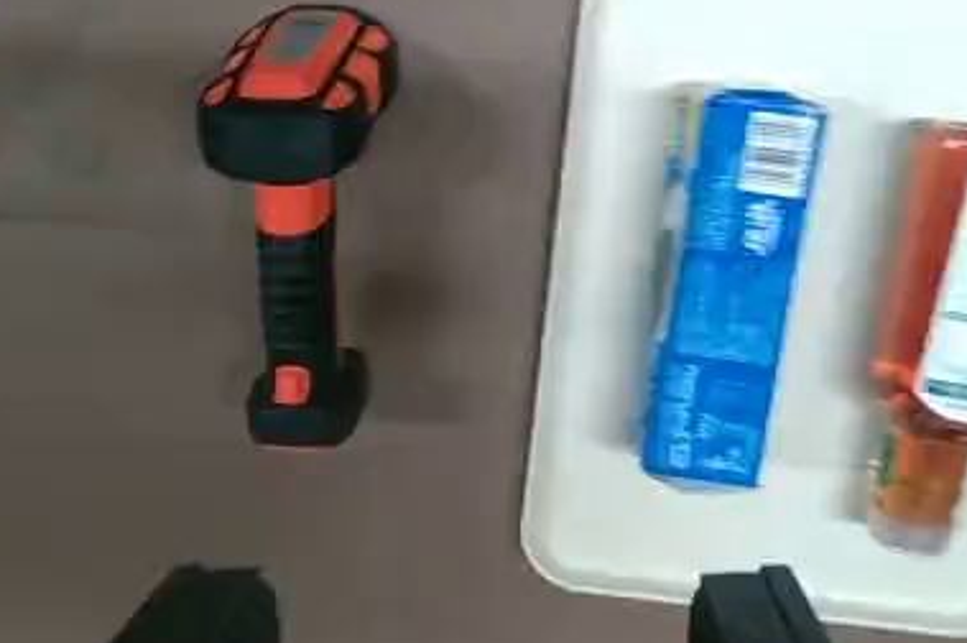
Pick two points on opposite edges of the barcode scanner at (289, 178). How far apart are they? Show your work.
Physical span ≈ 19.9 cm
Edges: (264, 442), (307, 5)
Apparent span = √((307 - 264)² + (442 - 5)²) = 439 px
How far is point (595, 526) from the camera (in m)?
0.524
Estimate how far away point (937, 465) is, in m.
0.458
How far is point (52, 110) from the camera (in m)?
0.485
